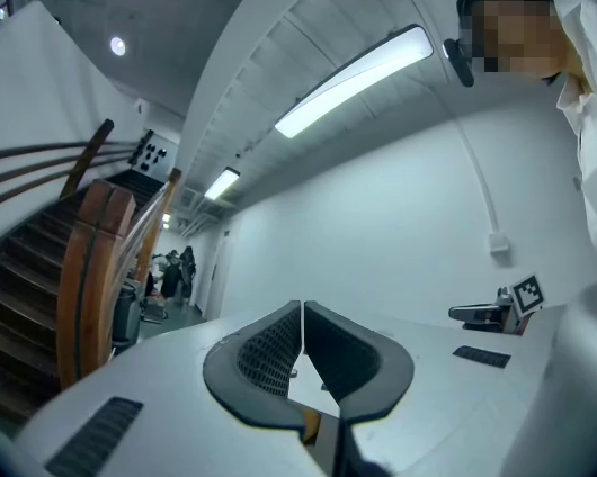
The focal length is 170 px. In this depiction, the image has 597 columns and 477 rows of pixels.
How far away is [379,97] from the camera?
1.053 meters

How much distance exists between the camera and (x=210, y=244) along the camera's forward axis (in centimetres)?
387.3

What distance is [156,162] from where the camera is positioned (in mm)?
4515

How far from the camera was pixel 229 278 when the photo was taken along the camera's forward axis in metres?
2.505

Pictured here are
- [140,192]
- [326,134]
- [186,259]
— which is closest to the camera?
[326,134]

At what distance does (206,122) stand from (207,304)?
301.4 centimetres

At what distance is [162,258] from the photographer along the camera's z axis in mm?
2867

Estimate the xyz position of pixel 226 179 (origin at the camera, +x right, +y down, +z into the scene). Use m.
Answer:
(-0.941, -0.761, 2.047)

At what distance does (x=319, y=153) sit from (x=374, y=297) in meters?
1.522

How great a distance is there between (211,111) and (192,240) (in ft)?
17.065

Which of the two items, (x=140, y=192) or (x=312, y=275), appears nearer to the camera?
(x=312, y=275)

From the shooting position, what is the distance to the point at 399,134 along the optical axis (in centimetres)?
105.5

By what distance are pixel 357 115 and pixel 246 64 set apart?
3.475 feet

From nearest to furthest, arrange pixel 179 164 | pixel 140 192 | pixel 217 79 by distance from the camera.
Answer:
pixel 217 79 < pixel 179 164 < pixel 140 192

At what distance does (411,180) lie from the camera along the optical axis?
0.937m

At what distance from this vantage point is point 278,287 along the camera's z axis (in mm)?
1619

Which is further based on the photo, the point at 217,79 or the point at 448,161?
the point at 217,79

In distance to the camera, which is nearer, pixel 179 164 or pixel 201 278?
pixel 179 164

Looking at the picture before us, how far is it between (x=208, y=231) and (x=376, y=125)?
4.463 meters

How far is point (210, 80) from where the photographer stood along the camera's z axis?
86.9cm

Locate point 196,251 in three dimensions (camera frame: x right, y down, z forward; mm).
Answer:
(-3170, 459, 4898)

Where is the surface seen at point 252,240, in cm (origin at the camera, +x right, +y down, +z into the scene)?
(-61.8, 2.9, 228.0)

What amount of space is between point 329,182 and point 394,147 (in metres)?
0.634
